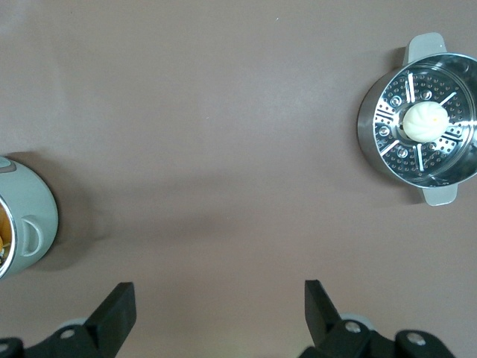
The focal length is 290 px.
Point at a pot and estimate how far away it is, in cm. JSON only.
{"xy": [26, 216], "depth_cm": 51.0}
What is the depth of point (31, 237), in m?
0.52
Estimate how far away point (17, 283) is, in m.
0.67
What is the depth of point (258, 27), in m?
0.56
